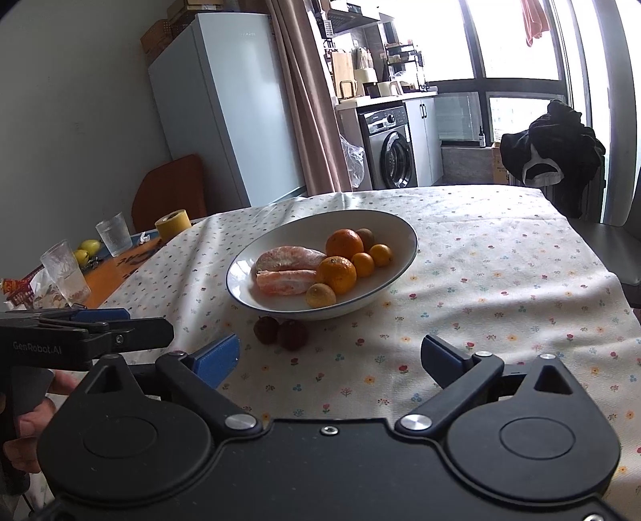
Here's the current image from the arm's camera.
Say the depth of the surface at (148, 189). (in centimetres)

118.6 centimeters

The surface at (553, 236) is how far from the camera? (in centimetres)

29.8 centimeters

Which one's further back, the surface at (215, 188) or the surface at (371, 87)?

the surface at (371, 87)

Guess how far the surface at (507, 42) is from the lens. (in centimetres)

165.5 centimeters

